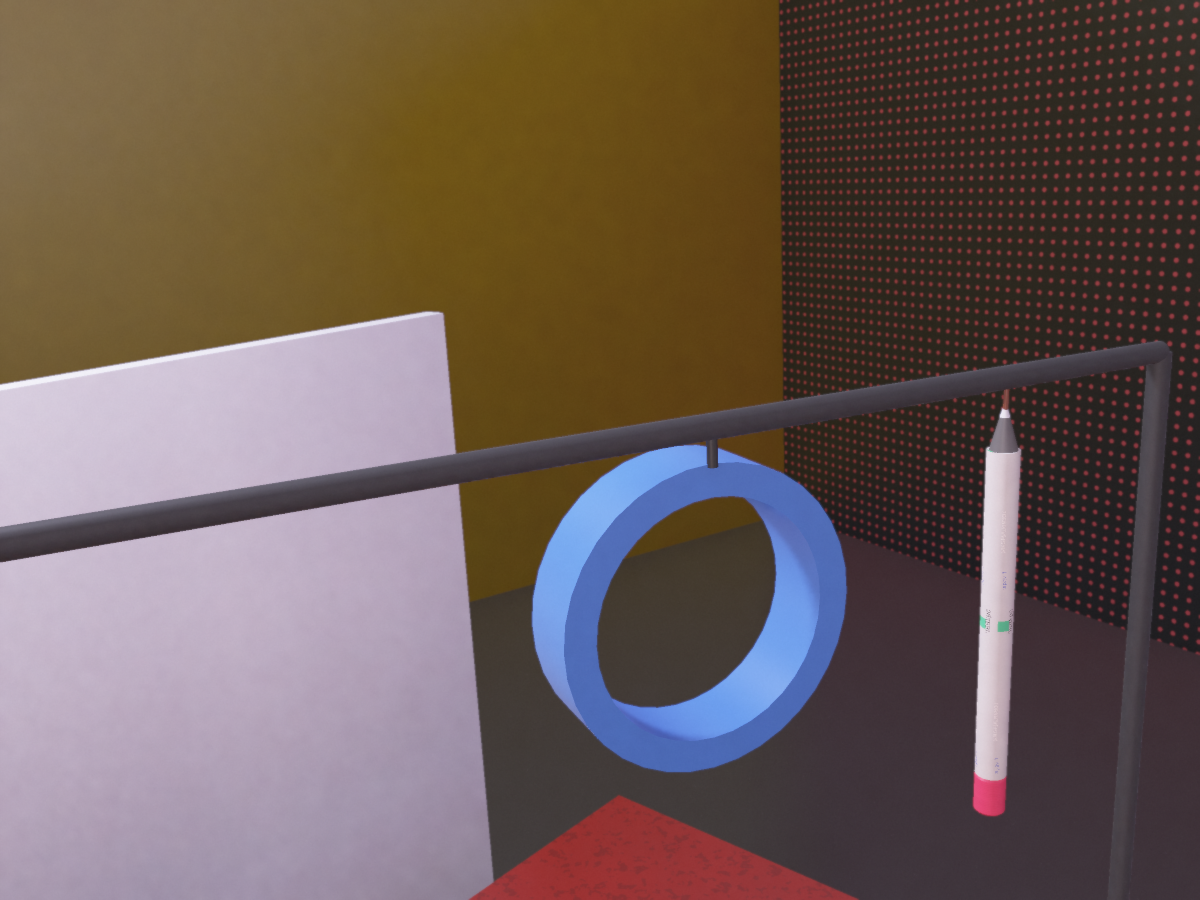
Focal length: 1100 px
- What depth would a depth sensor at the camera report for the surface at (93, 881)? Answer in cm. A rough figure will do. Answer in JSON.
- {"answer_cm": 74}
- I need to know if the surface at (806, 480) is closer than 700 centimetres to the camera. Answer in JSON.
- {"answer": true}
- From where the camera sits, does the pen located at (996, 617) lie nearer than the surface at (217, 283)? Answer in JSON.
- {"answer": true}
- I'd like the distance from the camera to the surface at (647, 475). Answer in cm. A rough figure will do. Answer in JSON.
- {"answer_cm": 31}
